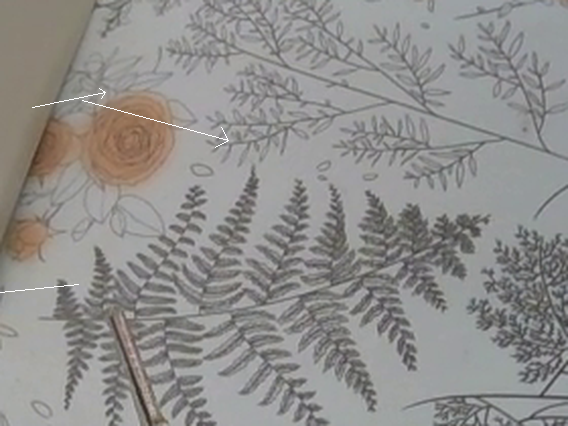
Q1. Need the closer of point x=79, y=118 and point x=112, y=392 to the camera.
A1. It looks like point x=112, y=392 is nearer.

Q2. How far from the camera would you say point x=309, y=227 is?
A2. Maybe 28.1 centimetres.

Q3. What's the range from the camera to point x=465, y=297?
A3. It's 25.9 centimetres away.

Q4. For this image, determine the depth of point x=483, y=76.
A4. It's roughly 28.2 centimetres from the lens.

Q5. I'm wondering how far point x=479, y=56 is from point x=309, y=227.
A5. The distance is about 8.3 centimetres.

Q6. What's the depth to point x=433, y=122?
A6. Depth: 28.1 centimetres.

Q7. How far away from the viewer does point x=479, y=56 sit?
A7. Looks like 28.4 centimetres.

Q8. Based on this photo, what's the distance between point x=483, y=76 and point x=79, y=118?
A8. About 15.7 centimetres apart.

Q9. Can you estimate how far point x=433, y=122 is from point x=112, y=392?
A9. 14.6 centimetres

